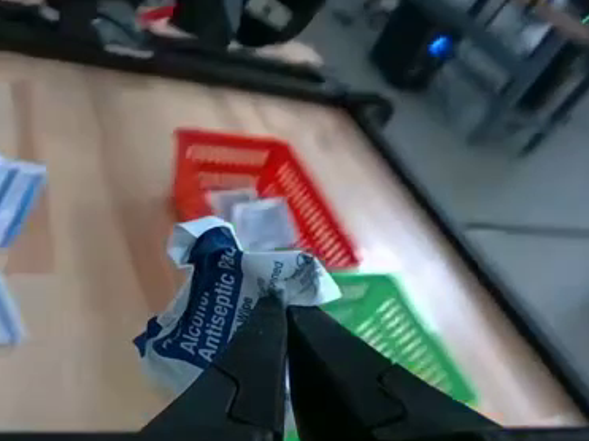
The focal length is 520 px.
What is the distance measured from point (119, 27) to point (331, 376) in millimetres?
553

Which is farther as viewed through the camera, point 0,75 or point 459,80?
point 459,80

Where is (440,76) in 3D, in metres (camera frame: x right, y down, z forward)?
(1.011, -1.003, 3.741)

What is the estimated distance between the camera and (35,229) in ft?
1.124

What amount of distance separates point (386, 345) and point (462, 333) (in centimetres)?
12.1

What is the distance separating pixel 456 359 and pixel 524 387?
67 millimetres

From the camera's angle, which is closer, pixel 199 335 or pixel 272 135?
pixel 199 335

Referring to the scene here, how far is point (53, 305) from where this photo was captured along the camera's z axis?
306 millimetres

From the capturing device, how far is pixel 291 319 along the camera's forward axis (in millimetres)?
94

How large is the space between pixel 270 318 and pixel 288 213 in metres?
0.341

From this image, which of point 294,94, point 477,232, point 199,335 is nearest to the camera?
point 199,335

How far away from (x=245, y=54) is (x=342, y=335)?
647 mm

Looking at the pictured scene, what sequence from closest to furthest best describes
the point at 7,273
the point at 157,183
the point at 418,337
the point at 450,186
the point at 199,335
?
the point at 199,335
the point at 7,273
the point at 418,337
the point at 157,183
the point at 450,186

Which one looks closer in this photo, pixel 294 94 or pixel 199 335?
pixel 199 335

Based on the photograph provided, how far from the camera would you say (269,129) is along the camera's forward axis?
59.6 centimetres

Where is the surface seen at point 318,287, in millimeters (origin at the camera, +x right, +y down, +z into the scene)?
(4, 13, 103)

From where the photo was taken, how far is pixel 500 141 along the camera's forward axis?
3.628 metres

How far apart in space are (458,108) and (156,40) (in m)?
3.350

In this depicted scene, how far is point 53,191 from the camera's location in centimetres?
37.6

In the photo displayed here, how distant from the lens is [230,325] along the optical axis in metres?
0.113

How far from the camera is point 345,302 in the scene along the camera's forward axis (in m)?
0.385

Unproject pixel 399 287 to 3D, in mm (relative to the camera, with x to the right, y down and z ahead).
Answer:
(75, 49, 384)

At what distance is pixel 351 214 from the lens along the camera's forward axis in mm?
538
